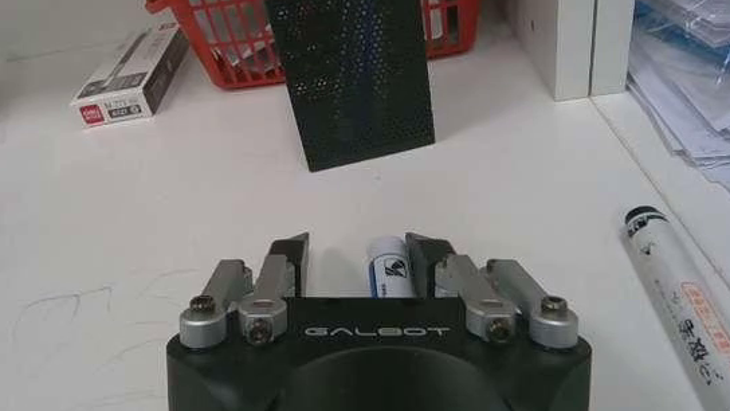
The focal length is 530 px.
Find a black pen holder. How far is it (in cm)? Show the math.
Pixel: (353, 54)
Edges: (284, 68), (423, 33)
Apparent size = √((423 − 284)² + (68 − 33)²) = 143 px
Physical size ≈ 7.0 cm
Distance = focal length × physical size ÷ apparent size = 530 × 7.0 ÷ 143 = 25.9 cm
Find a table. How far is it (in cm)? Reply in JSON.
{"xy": [71, 235], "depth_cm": 28.4}
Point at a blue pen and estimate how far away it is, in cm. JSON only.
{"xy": [387, 267], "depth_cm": 20.4}
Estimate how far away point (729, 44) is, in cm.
26.2
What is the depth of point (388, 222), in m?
0.24
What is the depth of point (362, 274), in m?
0.22
